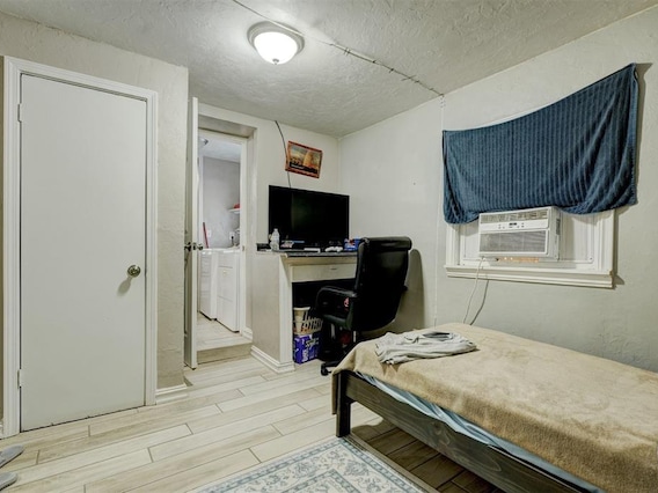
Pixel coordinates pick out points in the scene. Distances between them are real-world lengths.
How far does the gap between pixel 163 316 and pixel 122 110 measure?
4.43 ft

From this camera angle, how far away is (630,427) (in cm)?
94

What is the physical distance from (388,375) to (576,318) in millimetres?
1274

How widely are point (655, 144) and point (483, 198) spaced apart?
36.4 inches

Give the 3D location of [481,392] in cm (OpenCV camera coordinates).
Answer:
(58, 55, 122)

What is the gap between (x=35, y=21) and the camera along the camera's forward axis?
185 cm

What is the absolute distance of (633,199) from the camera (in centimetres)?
171

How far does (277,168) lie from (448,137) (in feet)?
5.54

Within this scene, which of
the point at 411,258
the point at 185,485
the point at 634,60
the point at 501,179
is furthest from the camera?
the point at 411,258

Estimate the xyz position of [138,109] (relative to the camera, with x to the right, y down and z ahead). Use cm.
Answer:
(-123, -89, 213)

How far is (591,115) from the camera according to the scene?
183 centimetres

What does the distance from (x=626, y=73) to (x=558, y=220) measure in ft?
2.73

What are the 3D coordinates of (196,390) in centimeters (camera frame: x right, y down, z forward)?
(-96, 104, 237)

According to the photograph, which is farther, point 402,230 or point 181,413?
point 402,230

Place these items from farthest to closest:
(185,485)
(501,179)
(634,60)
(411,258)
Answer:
1. (411,258)
2. (501,179)
3. (634,60)
4. (185,485)

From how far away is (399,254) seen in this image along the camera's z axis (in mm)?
2539

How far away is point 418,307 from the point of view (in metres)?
2.89

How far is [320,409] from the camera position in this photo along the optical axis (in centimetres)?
210

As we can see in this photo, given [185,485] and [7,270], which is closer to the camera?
[185,485]

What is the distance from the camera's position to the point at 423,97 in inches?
108

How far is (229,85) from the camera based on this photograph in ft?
8.42

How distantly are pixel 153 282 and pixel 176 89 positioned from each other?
1.33 meters

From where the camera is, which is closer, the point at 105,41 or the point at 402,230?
the point at 105,41
